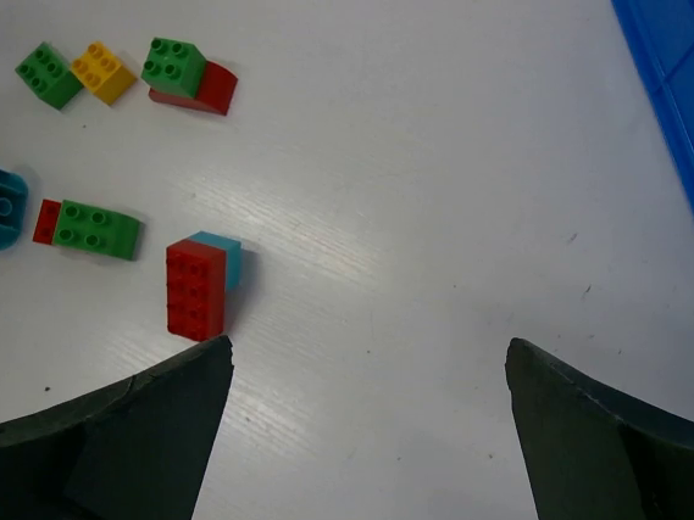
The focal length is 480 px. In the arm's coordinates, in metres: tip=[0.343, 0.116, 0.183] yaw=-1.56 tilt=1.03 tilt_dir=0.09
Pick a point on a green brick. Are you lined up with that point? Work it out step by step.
Green brick: at (45, 72)
Spot straight below the gripper: (414, 357)
Offset right in the picture ≈ -0.279 m
Offset up in the picture ≈ 0.216 m
Picture right, in the arm's axes = (cos(yaw), sin(yaw)) = (cos(-1.56), sin(-1.56)) = (0.011, -1.000)
Picture up, in the arm's axes = (-sin(yaw), cos(yaw)) = (1.000, 0.011)
Move = offset right × picture right + offset up × picture up = -0.279 × (0.011, -1.000) + 0.216 × (1.000, 0.011) = (0.213, 0.281) m
New position = tip + move = (0.343, 0.116) + (0.213, 0.281) = (0.556, 0.397) m
Length of the move = √(0.213² + 0.281²) = 0.353 m
Lined up (within 0.02 m)? 0.353 ≥ 0.02, so no
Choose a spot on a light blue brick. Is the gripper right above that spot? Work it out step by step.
Light blue brick: at (232, 249)
Spot straight below the gripper: (414, 357)
Offset right in the picture ≈ -0.119 m
Offset up in the picture ≈ 0.071 m
Picture right, in the arm's axes = (cos(yaw), sin(yaw)) = (cos(-1.56), sin(-1.56)) = (0.011, -1.000)
Picture up, in the arm's axes = (-sin(yaw), cos(yaw)) = (1.000, 0.011)
Move = offset right × picture right + offset up × picture up = -0.119 × (0.011, -1.000) + 0.071 × (1.000, 0.011) = (0.070, 0.120) m
New position = tip + move = (0.343, 0.116) + (0.070, 0.120) = (0.413, 0.236) m
Length of the move = √(0.070² + 0.120²) = 0.139 m
Lined up (within 0.02 m)? 0.139 ≥ 0.02, so no
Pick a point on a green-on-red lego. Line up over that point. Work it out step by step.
Green-on-red lego: at (175, 63)
Spot straight below the gripper: (414, 357)
Offset right in the picture ≈ -0.160 m
Offset up in the picture ≈ 0.201 m
Picture right, in the arm's axes = (cos(yaw), sin(yaw)) = (cos(-1.56), sin(-1.56)) = (0.011, -1.000)
Picture up, in the arm's axes = (-sin(yaw), cos(yaw)) = (1.000, 0.011)
Move = offset right × picture right + offset up × picture up = -0.160 × (0.011, -1.000) + 0.201 × (1.000, 0.011) = (0.199, 0.162) m
New position = tip + move = (0.343, 0.116) + (0.199, 0.162) = (0.542, 0.278) m
Length of the move = √(0.199² + 0.162²) = 0.257 m
Lined up before the move (within 0.02 m)? 0.257 ≥ 0.02, so no
